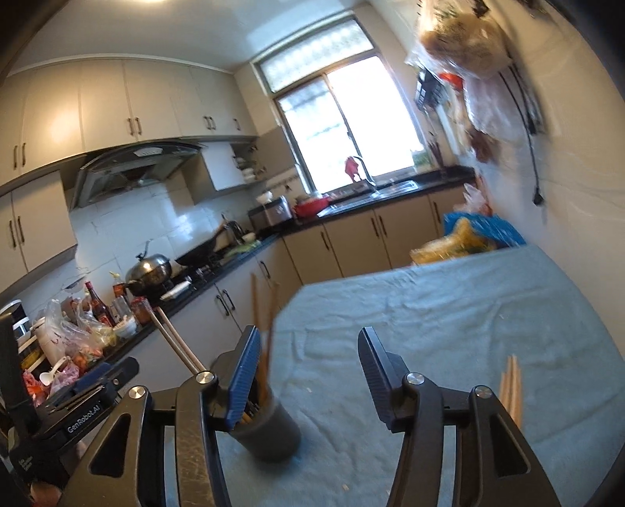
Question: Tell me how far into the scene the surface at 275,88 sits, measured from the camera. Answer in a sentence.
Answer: The range from the camera to the surface at 275,88 is 195 centimetres.

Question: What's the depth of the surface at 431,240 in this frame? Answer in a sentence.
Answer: From the look of it, the surface at 431,240 is 139 centimetres from the camera.

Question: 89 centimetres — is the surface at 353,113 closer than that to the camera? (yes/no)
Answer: No

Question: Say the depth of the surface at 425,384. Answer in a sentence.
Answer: From the look of it, the surface at 425,384 is 7 centimetres from the camera.

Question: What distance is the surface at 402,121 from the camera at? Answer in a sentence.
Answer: Looking through the camera, the surface at 402,121 is about 165 centimetres away.

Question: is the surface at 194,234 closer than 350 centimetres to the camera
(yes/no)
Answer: Yes

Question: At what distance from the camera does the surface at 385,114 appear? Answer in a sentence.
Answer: The depth at the surface at 385,114 is 168 centimetres.

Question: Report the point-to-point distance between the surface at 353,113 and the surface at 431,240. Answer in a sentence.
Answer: Between the surface at 353,113 and the surface at 431,240, the distance is 132 centimetres.

